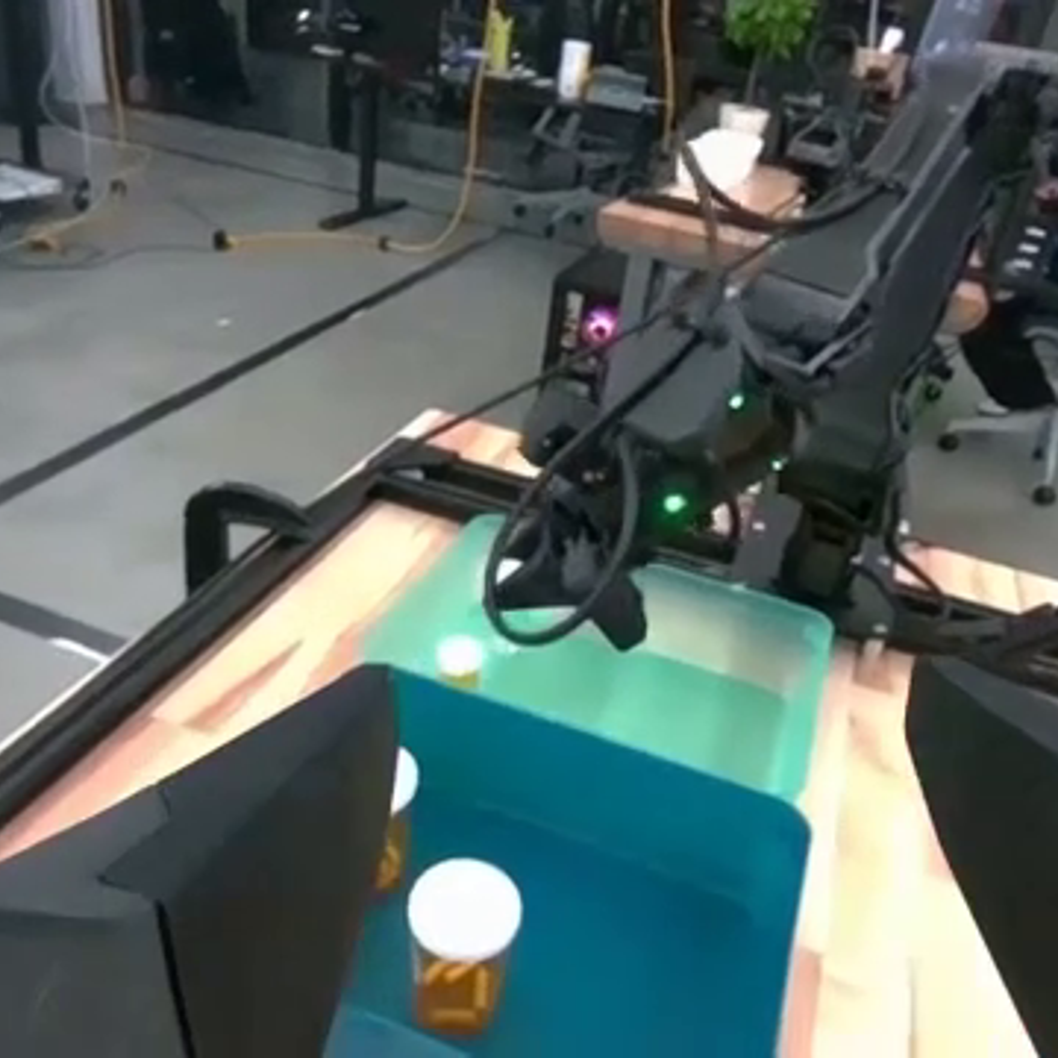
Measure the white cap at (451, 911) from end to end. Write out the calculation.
Real size ≈ 4.6 cm
Endpoints: (409, 911), (521, 911)
Size in the image = 521 − 409 = 112 px
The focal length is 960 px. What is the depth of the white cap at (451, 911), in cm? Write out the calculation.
Distance from the camera = focal length × real size / size in the image = 960 × 4.6 / 112 = 39.4 cm
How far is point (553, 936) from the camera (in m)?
0.473
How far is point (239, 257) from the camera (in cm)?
429.6
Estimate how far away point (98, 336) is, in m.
3.336
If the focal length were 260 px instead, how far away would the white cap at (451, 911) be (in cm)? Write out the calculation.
Distance from the camera = focal length × real size / size in the image = 260 × 4.6 / 112 = 10.7 cm
